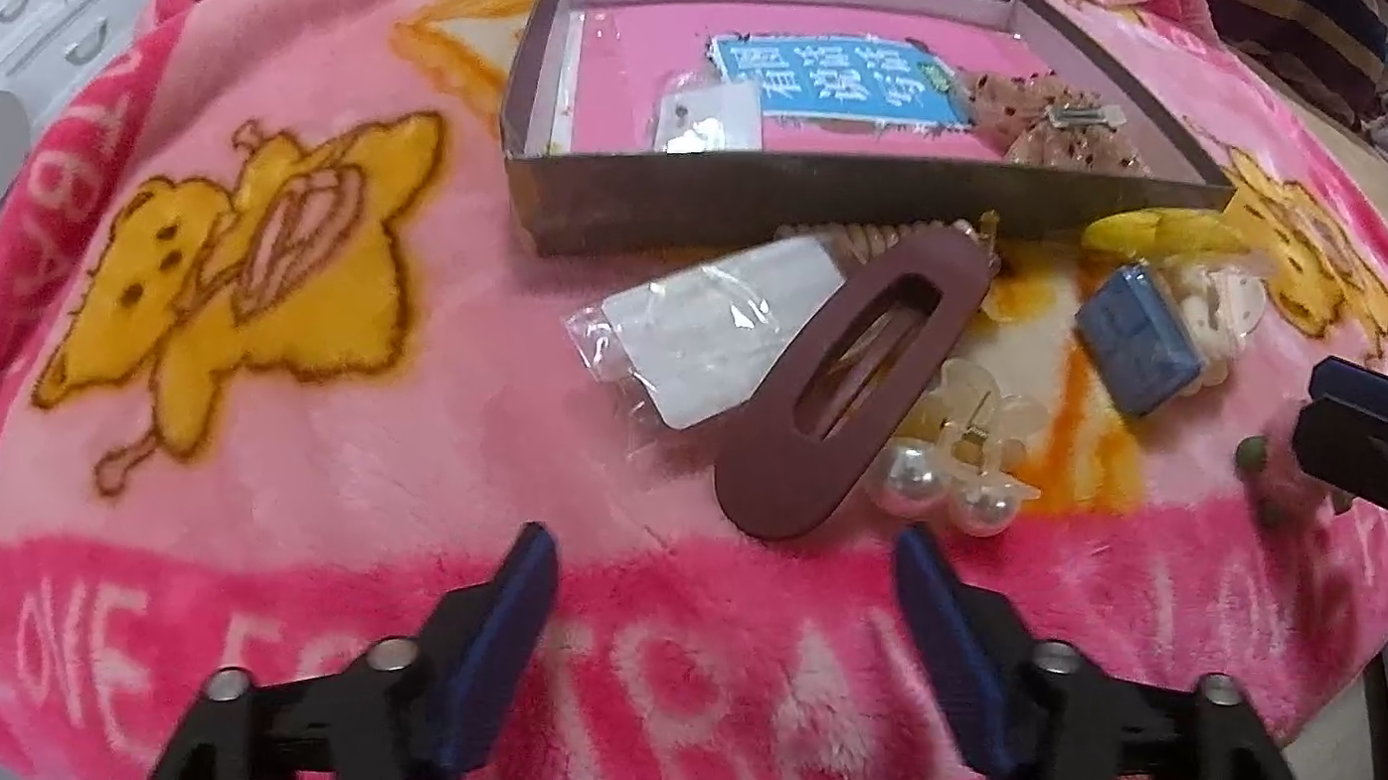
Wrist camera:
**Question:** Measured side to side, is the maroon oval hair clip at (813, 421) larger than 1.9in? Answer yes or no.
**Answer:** no

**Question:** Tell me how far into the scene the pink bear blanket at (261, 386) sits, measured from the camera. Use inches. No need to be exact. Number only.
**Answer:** 6

